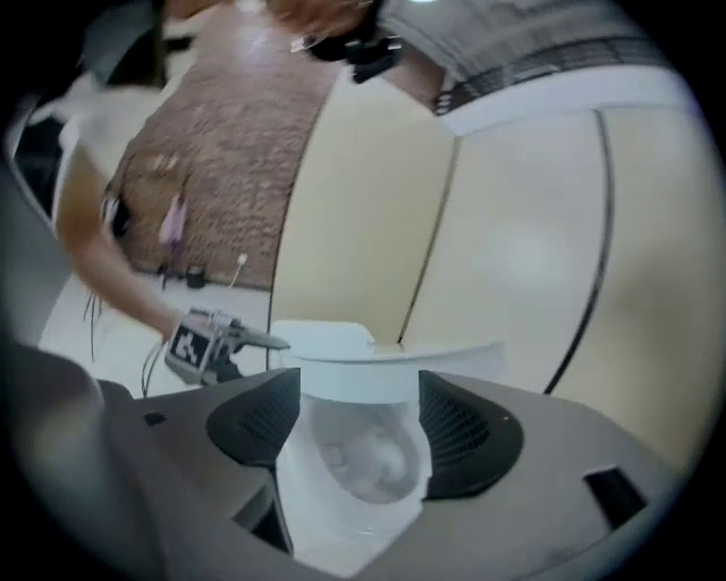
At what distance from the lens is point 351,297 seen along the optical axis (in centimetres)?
93.3

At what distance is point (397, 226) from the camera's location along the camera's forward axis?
2.978 ft

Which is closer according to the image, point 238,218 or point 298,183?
point 298,183

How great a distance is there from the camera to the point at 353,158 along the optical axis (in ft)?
2.33

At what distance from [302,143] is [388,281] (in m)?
2.12

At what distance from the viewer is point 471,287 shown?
2.555 feet

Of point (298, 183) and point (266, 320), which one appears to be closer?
point (298, 183)

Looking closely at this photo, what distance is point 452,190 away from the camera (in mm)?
931

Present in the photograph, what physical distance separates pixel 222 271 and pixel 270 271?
62.2 cm

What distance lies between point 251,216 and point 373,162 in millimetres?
1751

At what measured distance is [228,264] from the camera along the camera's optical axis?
6.055 feet

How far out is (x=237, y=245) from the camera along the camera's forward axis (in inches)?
72.20

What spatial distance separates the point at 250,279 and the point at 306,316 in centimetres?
161.8

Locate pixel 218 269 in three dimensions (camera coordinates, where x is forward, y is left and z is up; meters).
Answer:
(1.804, 1.760, 0.232)

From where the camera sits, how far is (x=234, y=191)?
1.63 meters

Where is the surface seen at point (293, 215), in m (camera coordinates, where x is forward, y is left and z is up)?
(0.706, 0.291, 0.325)

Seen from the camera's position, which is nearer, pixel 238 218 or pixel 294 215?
pixel 294 215
